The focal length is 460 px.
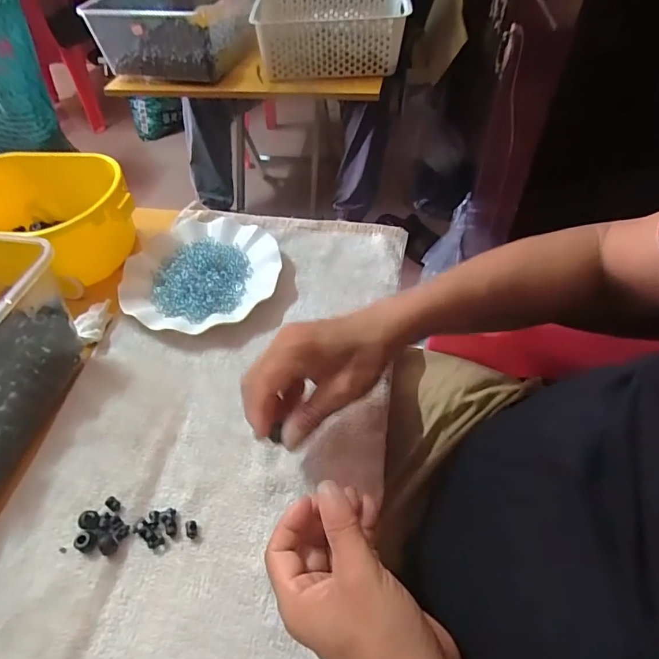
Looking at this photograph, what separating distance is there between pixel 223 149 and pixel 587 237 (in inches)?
70.44

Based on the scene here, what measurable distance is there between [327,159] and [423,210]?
0.38 meters

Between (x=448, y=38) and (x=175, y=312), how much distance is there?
151.6cm

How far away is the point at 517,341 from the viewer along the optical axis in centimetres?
50.7

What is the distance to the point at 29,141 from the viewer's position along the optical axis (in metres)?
1.39

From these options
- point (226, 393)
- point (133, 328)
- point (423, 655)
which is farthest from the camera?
point (133, 328)

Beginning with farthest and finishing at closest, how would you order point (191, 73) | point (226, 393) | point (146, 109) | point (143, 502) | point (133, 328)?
point (146, 109) > point (191, 73) > point (133, 328) > point (226, 393) > point (143, 502)

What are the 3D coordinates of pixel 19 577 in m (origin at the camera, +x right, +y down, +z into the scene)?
(-0.238, 0.190, 0.341)

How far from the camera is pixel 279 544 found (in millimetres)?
313

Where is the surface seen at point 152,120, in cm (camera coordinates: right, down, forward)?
(-71.2, -83.9, 174.9)

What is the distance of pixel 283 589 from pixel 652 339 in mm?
439

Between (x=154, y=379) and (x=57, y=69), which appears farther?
(x=57, y=69)

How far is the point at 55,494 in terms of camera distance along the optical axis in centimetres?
38.1

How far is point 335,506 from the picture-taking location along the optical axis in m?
0.30

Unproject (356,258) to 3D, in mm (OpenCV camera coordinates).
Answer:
(32, -90, 570)

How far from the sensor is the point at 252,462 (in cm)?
39.6

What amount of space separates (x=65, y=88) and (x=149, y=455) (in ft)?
8.24

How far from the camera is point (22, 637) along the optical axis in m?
0.32

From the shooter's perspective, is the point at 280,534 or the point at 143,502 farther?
the point at 143,502

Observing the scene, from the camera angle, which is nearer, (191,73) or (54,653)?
(54,653)

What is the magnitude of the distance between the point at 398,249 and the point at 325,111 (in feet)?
3.16

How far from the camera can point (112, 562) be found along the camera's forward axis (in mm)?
349

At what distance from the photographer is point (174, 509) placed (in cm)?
36.8
